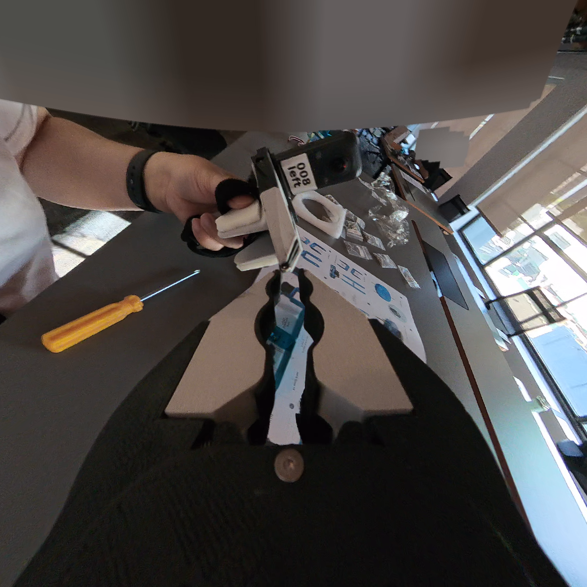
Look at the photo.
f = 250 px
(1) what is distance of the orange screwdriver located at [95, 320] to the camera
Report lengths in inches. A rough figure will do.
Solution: 8 inches.
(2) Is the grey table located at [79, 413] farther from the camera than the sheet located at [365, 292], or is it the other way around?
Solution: The sheet.
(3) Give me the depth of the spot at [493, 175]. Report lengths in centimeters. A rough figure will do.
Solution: 438 centimeters.
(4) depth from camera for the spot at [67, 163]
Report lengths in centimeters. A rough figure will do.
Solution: 27 centimeters.
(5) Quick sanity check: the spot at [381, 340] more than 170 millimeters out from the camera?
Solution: No.
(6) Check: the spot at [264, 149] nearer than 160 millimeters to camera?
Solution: No.
